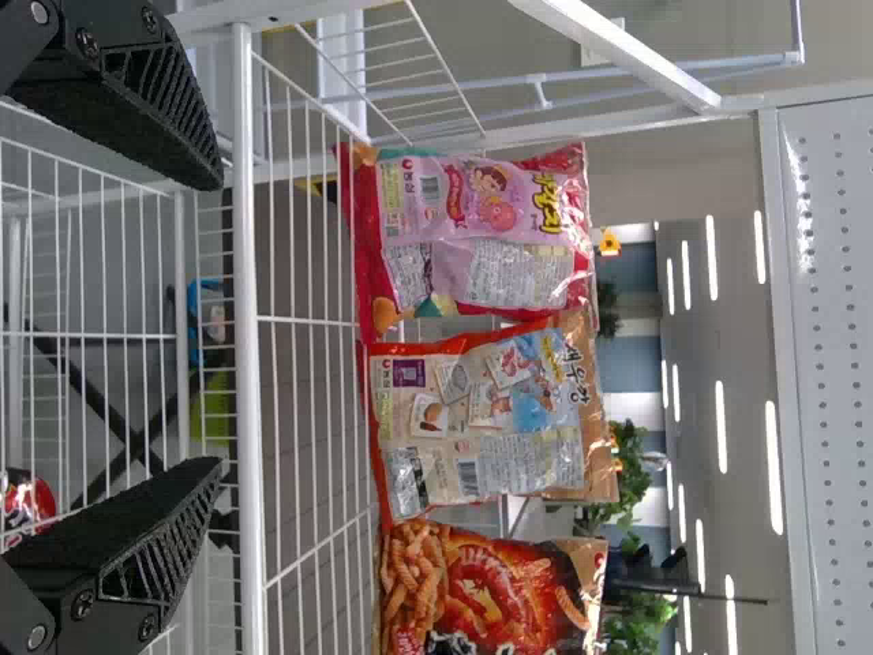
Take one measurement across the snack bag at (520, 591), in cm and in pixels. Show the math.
Actual size ≈ 19.5 cm
Edges: (380, 586), (601, 594)
Apparent size = √((601 - 380)² + (594 - 586)²) = 221 px
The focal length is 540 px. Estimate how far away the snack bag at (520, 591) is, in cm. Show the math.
Distance = focal length × actual size / apparent size = 540 × 19.5 / 221 = 47.6 cm
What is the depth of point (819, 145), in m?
0.448
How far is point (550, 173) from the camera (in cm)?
49.0
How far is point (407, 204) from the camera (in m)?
0.447
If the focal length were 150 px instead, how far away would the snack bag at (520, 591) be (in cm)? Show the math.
Distance = focal length × actual size / apparent size = 150 × 19.5 / 221 = 13.2 cm
